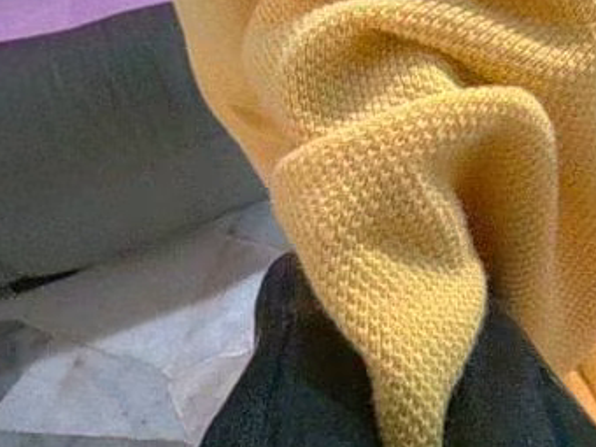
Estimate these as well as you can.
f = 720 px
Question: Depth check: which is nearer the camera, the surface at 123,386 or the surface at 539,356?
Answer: surface at 539,356

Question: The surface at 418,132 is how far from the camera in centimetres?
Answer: 6.3

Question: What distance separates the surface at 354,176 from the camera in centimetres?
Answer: 6.2

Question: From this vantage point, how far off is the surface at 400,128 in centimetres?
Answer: 6.3

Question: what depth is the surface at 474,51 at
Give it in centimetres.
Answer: 6.9

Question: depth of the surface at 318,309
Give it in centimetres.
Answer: 7.0

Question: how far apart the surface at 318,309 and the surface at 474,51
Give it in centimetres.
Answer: 2.9

